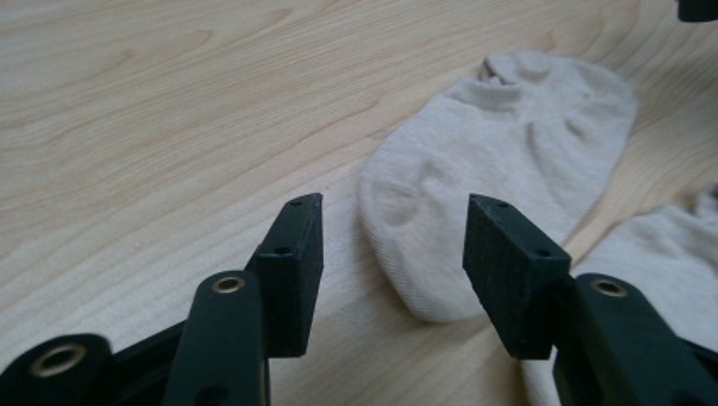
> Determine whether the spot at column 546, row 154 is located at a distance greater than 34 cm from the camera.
no
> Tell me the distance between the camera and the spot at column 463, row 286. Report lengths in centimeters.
around 11.2 cm
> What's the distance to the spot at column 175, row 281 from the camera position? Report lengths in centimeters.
around 12.5 cm
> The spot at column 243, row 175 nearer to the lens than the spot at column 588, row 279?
no
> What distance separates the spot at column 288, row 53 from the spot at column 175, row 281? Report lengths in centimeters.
around 13.3 cm
